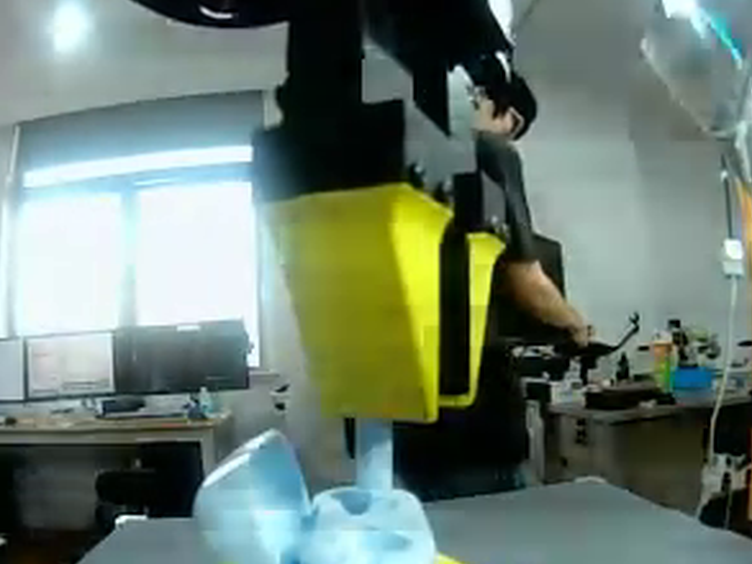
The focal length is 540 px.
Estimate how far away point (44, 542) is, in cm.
238.6
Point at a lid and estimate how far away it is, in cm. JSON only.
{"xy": [250, 506], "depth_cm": 9.6}
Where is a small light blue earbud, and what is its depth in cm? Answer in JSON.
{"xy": [368, 462], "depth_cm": 10.2}
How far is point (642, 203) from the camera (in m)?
2.86
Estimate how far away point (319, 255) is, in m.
0.08
